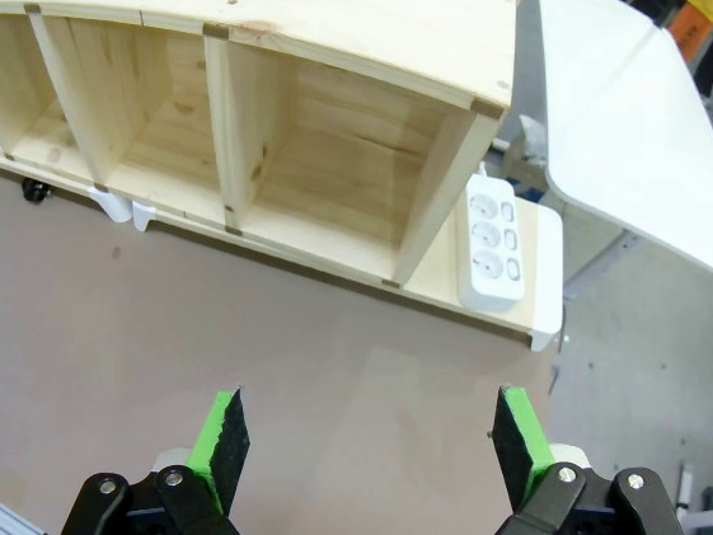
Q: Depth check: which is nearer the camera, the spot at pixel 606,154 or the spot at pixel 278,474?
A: spot at pixel 278,474
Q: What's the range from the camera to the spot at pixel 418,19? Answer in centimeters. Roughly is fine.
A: 30
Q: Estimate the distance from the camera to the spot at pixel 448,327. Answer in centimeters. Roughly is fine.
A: 57
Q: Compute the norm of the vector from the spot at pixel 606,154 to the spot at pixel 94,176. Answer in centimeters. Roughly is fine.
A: 90
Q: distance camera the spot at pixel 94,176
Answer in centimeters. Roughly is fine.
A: 49
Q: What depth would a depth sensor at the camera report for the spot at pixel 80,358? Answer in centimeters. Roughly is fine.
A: 47
